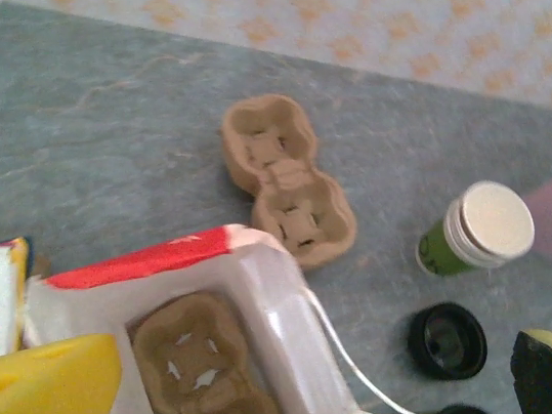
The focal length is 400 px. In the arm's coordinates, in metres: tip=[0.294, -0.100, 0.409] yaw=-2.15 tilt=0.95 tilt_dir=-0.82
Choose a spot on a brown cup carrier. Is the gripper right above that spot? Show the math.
Brown cup carrier: at (300, 207)
Going straight down, the gripper lands at: (207, 388)
Gap right in the image ≈ 0.091 m
Gap up in the image ≈ 0.206 m
Image right, in the arm's axes = (cos(yaw), sin(yaw)) = (cos(-2.15), sin(-2.15)) = (-0.547, -0.837)
Image up, in the arm's axes = (-sin(yaw), cos(yaw)) = (0.837, -0.547)
Move = gap right × image right + gap up × image up = 0.091 × (-0.547, -0.837) + 0.206 × (0.837, -0.547) = (0.123, -0.189) m
Goal = tip + move = (0.294, -0.100) + (0.123, -0.189) = (0.417, -0.289) m
Distance to move = √(0.123² + (-0.189)²) = 0.225 m
Lined up (within 0.02 m)? 0.225 ≥ 0.02, so no
